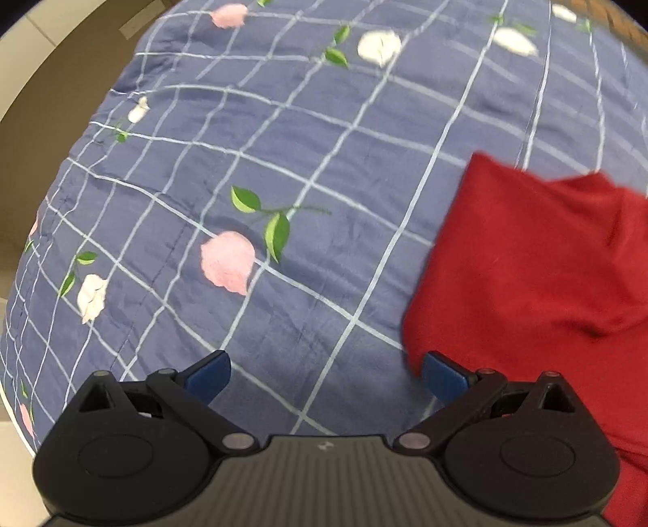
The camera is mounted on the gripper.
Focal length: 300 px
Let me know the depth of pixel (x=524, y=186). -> 16.6 centimetres.
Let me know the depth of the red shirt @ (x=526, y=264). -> 15.7 centimetres.
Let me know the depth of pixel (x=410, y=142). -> 20.3 centimetres.
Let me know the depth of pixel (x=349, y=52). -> 23.0 centimetres.
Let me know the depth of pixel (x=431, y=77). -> 20.9 centimetres.
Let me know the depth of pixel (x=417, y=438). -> 6.1 centimetres.
